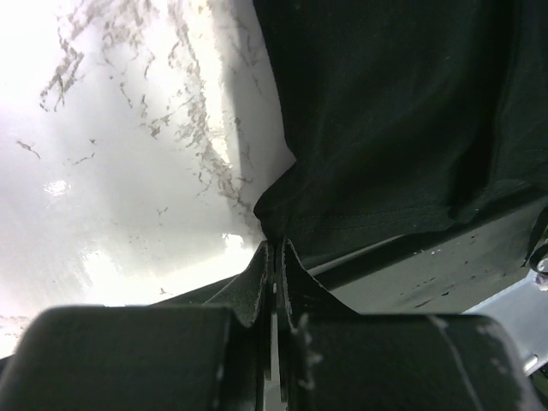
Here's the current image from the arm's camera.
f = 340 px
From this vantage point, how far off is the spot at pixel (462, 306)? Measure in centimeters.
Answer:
31.6 cm
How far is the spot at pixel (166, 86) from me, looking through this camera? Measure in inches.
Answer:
4.1 in
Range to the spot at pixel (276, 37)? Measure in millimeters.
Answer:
110 mm
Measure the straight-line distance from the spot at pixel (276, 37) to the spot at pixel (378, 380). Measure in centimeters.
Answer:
10.7 cm
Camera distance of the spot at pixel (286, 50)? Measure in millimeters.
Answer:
112 mm
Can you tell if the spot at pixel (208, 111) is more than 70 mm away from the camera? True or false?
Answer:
True
